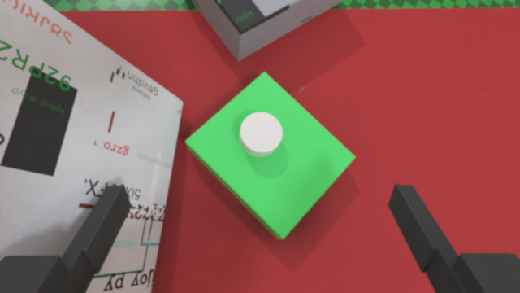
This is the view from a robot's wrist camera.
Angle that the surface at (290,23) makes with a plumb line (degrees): 0°
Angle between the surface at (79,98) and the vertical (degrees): 29°
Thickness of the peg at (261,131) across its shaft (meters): 0.021 m
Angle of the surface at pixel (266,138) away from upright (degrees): 90°
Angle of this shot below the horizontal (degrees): 73°
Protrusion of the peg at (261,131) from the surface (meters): 0.010 m
